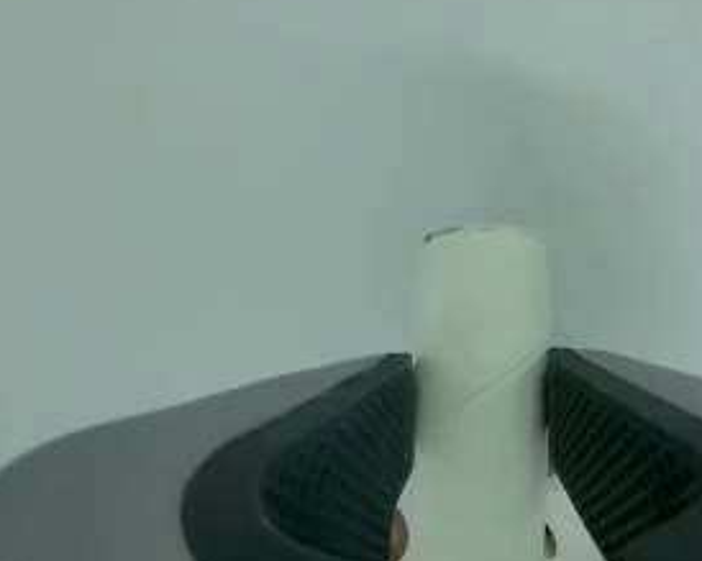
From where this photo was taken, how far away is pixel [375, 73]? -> 30.2 cm
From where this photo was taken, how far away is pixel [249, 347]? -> 28.7 cm
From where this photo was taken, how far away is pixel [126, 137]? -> 25.7 cm
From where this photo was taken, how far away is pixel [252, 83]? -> 27.7 cm
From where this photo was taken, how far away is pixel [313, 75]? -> 28.8 cm
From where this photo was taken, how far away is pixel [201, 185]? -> 27.3 cm
